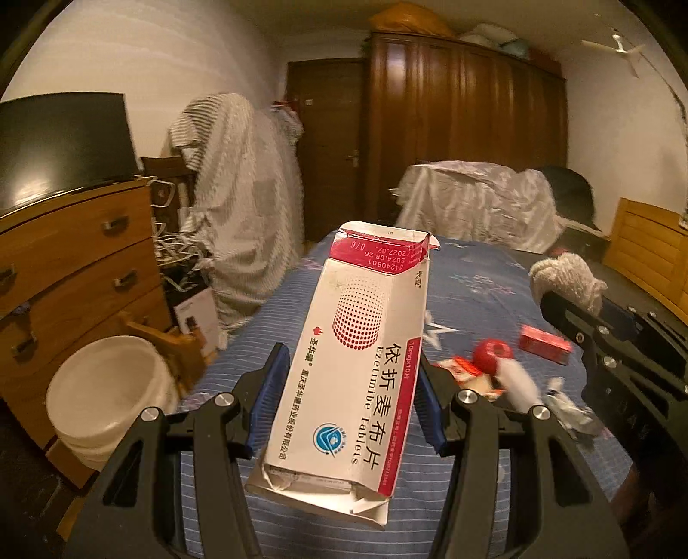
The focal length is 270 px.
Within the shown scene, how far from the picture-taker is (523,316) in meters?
0.596

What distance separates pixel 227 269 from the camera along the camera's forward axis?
3.595 ft

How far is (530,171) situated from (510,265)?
1149 mm

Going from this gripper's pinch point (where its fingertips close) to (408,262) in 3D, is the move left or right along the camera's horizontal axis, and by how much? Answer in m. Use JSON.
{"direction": "right", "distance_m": 0.030}

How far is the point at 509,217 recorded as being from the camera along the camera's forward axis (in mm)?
1415

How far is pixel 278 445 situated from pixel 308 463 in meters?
0.013

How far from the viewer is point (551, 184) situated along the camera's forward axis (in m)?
1.386

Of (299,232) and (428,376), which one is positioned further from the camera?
(299,232)

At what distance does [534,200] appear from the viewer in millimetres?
1406

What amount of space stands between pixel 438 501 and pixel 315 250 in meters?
0.848

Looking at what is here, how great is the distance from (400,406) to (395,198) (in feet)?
6.872

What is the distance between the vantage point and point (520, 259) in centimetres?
109.5

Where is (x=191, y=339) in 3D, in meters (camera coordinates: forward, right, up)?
(0.357, -0.243, -0.083)

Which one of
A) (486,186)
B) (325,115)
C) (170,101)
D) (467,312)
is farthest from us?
(325,115)

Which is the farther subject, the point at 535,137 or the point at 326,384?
the point at 535,137

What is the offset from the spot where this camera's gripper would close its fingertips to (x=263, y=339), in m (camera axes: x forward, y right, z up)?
(0.313, -0.148, -0.060)

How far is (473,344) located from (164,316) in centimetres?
99.5

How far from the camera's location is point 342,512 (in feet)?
0.219

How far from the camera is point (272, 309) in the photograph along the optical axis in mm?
544

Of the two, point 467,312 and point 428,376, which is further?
point 467,312

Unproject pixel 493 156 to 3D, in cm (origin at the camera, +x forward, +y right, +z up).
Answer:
(174.6, 120.5, 106.5)

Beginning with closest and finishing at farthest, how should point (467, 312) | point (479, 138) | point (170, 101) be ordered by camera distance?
point (467, 312), point (170, 101), point (479, 138)

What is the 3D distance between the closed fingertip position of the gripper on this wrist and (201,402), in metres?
0.264

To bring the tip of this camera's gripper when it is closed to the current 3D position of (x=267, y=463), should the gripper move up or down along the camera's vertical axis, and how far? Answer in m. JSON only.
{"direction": "down", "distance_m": 0.030}

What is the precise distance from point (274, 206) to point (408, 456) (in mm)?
1591

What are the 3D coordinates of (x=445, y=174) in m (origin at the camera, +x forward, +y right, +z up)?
(1.436, 0.599, 0.679)

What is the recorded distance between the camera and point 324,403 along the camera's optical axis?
94mm
